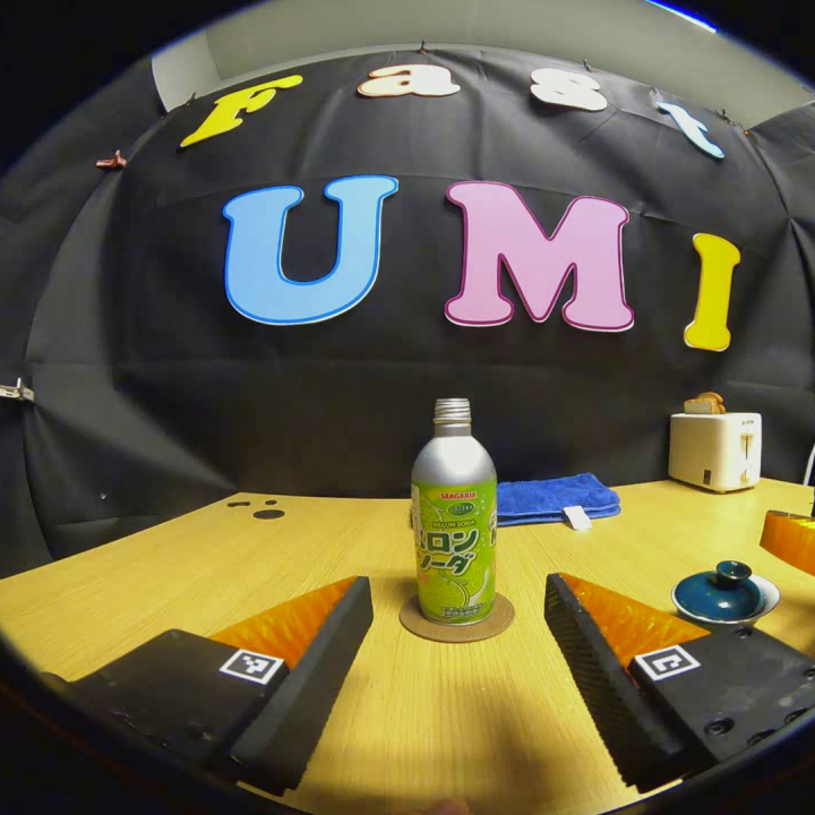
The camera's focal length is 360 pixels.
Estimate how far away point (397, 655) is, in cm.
21.2
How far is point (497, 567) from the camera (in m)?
0.385
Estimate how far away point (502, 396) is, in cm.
64.7
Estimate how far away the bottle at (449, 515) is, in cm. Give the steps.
True size: about 6.3 cm
Edge pixels: (411, 514), (496, 517)
Size in the image = sqrt((496 - 411)^2 + (517 - 514)^2) = 85 px
Distance from the camera = focal length * true size / size in the image = 360 * 6.3 / 85 = 26.7 cm
